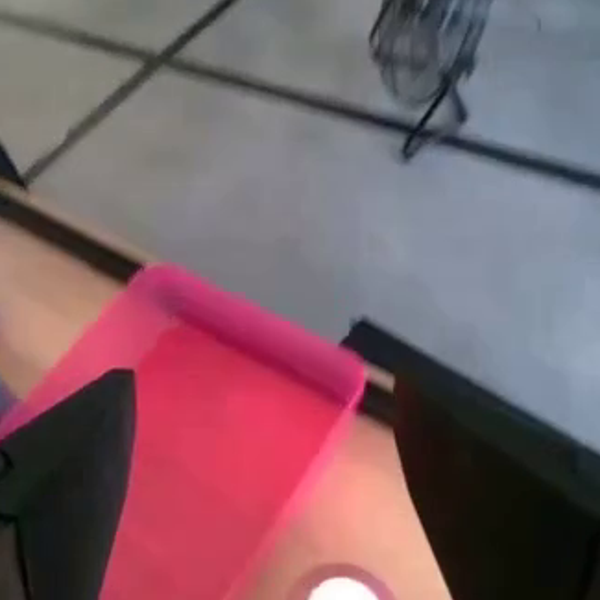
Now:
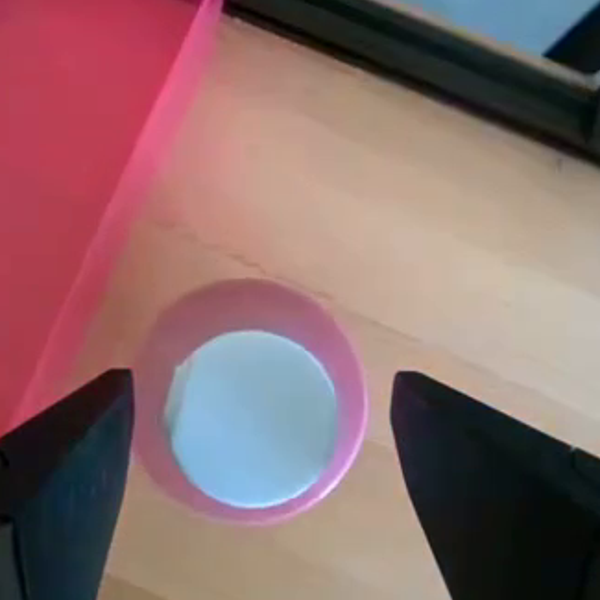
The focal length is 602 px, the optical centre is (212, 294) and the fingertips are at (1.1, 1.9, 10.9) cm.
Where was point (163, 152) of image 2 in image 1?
[310, 500]
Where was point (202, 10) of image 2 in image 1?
[344, 413]
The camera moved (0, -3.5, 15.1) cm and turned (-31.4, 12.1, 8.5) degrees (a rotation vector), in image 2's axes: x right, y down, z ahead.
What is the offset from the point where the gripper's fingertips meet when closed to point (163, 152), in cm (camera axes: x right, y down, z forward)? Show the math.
Same point in image 1: (310, 500)
Lens distortion: small, but the point shifts too little to triangulate reliably
Depth ~ 26.2 cm
Right of the camera = (x - centre x) * depth / focal length = (163 - 212) * 26.2 / 602 = -2.1 cm
Down from the camera = (y - centre y) * depth / focal length = (152 - 294) * 26.2 / 602 = -6.2 cm
From the fingertips = (right, down, depth) - fingertips = (-2.1, -6.2, 26.2) - (1.1, 1.9, 10.9) = (-3.2, -8.1, 15.3) cm
Between the fingers? no
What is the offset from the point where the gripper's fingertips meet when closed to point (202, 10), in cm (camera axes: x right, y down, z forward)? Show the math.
Same point in image 1: (344, 413)
Lens distortion: too large to triangulate
Depth ~ 24.4 cm
Right of the camera = (x - centre x) * depth / focal length = (202 - 212) * 24.4 / 602 = -0.4 cm
Down from the camera = (y - centre y) * depth / focal length = (10 - 294) * 24.4 / 602 = -11.5 cm
From the fingertips = (right, down, depth) - fingertips = (-0.4, -11.5, 24.4) - (1.1, 1.9, 10.9) = (-1.5, -13.4, 13.5) cm
Between the fingers? no
